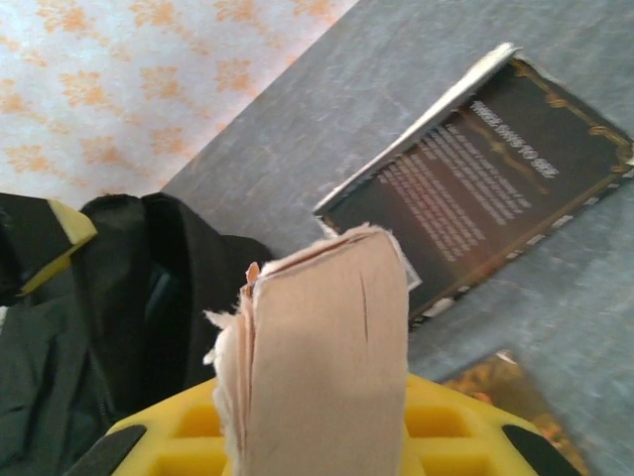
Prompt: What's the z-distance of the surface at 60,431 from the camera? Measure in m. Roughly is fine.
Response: 0.35 m.

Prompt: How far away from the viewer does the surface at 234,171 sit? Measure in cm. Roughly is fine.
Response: 51 cm.

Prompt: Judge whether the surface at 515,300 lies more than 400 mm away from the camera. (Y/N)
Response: N.

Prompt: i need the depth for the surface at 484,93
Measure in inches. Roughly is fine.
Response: 12 in.

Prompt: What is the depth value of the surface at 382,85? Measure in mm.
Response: 403 mm.

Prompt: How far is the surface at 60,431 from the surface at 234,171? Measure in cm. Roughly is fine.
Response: 33 cm.

